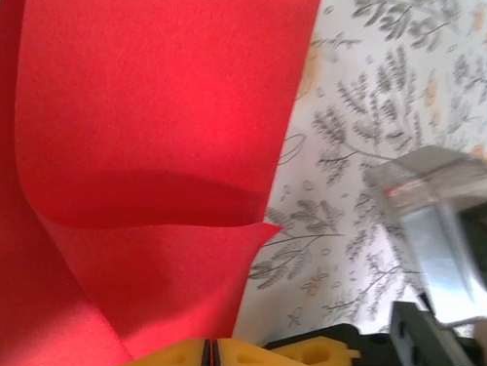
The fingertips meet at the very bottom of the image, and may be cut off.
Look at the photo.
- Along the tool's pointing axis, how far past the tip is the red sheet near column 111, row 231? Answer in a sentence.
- To be level with the red sheet near column 111, row 231, the gripper must still advance 1.7cm.
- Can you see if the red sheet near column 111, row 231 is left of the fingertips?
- yep
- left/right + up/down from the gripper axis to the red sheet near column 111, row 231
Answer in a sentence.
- In gripper coordinates, pointing the fingers straight at the red sheet near column 111, row 231 calls for a shift of 2.6cm left and 2.5cm up.
